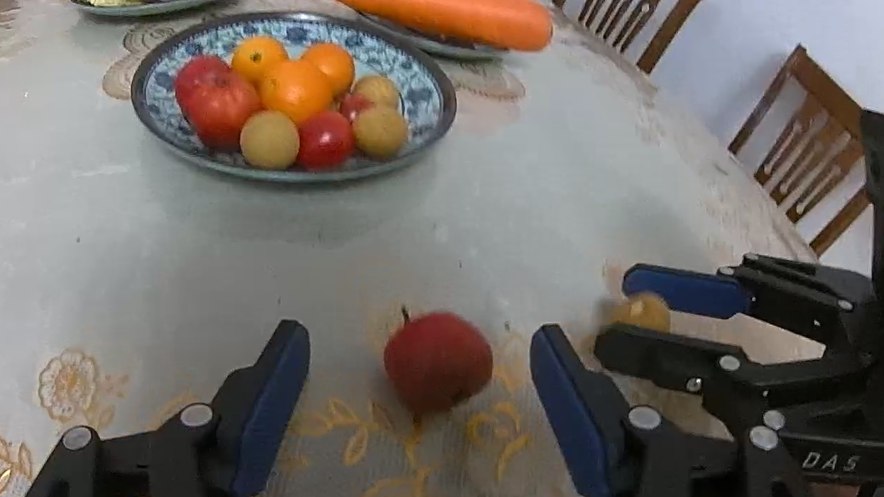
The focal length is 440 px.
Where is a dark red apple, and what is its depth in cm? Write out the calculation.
Location: (437, 358)
Opposite edges: (393, 385), (481, 334)
Span in pixels = √((481 - 393)² + (385 - 334)²) = 102 px
Actual span ≈ 2.9 cm
Depth = focal length × actual span / span in pixels = 440 × 2.9 / 102 = 12.5 cm
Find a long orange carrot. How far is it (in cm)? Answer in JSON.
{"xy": [492, 18], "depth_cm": 29.3}
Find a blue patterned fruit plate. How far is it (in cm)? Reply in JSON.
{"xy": [425, 89], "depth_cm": 24.7}
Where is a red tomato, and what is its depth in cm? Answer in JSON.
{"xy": [326, 134], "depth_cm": 17.2}
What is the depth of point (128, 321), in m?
0.120
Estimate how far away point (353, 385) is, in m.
0.130
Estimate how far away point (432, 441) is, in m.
0.122
